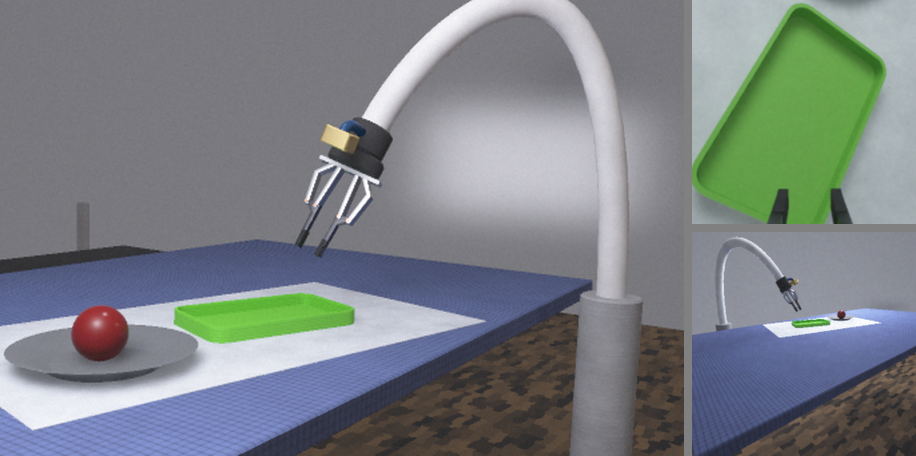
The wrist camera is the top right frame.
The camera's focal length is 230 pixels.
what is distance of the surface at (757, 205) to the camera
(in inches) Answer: roughly 8.2 in
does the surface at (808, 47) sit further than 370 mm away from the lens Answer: no
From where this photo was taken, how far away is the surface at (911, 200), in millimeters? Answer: roughly 267 mm
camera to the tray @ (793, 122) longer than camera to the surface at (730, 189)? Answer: yes
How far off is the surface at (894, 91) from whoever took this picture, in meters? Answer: roughly 0.291 m
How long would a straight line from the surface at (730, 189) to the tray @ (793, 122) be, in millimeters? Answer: roughly 88 mm
